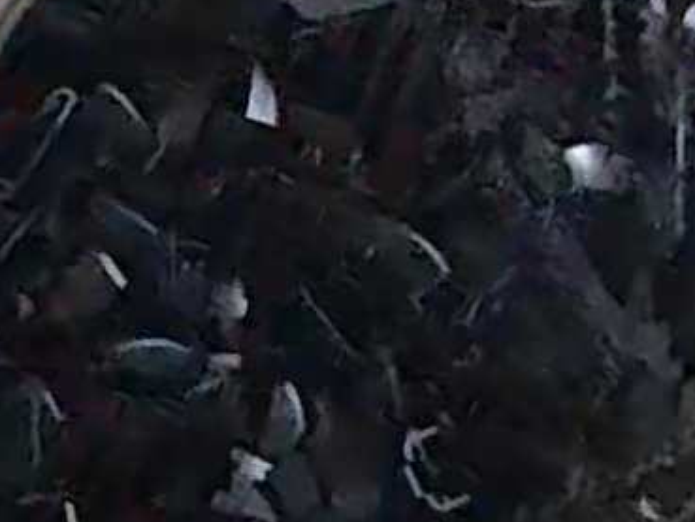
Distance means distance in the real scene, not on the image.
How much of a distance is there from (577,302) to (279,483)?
0.09 m

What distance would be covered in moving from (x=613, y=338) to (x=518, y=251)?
31 millimetres

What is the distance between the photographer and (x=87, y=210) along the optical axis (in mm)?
358

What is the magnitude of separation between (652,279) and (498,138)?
0.174ft

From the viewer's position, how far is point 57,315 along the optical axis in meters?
0.35

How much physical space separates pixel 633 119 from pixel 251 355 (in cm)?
12.3

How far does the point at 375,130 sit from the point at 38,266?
0.309ft

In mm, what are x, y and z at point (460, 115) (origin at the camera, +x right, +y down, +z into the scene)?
(30, -38, 370)

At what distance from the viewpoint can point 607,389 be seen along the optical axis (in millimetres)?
349

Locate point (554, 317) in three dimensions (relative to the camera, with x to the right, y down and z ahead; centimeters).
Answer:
(5.1, 1.4, 35.2)

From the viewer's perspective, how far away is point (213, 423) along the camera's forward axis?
34.0cm

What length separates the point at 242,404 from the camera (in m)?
0.34

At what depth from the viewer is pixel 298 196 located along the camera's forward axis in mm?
357

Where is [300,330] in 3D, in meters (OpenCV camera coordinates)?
(-0.012, 0.017, 0.347)

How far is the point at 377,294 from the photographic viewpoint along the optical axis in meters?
0.35

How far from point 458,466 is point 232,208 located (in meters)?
0.09

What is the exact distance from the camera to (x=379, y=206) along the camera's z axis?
35.6 centimetres

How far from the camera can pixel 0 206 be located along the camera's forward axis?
0.36 m
